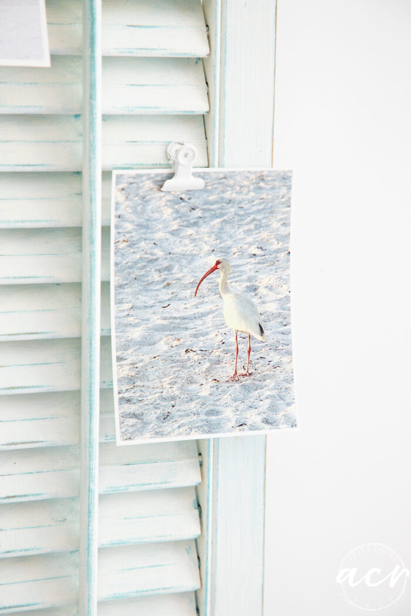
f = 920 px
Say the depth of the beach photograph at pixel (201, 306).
52.4 centimetres.

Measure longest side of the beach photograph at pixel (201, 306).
15.1 centimetres.

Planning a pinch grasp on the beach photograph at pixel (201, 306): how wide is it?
10.0 centimetres.

